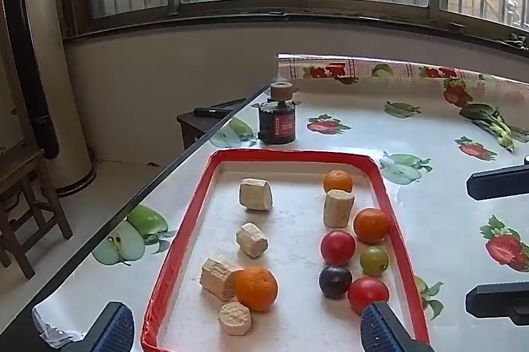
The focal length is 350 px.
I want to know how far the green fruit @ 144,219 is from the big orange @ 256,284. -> 16.6 cm.
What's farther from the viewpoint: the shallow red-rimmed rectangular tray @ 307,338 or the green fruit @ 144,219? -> The green fruit.
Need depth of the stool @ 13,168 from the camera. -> 126.7 cm.
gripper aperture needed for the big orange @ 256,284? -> 3.3 cm.
